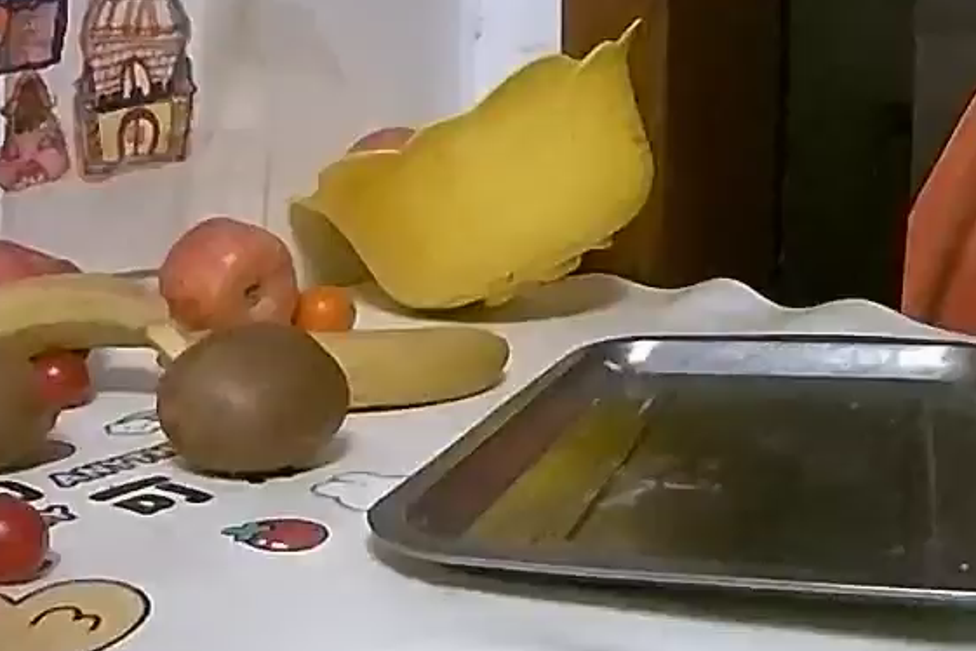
Turned upside down by a half turn, would the image show the reddish apple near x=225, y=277 in its left half?
No
If the photo were rotated 360 degrees, which side would the cherry tomato near x=4, y=536 end up on, right or left?
Left
Using top-left origin pixel coordinates, which of the reddish apple or the cherry tomato near x=4, y=536 has the maximum vertical coordinate?
The cherry tomato
Which way, left or right, should you tell someone standing in front of the camera and facing it to turn so the bare metal tray near x=747, y=465 is straight ahead?
Left
If you scanned the image starting at its right edge, which would you reach last, the reddish apple or the cherry tomato near x=4, y=536?
The cherry tomato
Pulling the bare metal tray near x=747, y=465 to centre it in the picture: is the trailing edge its left or right side?
Right
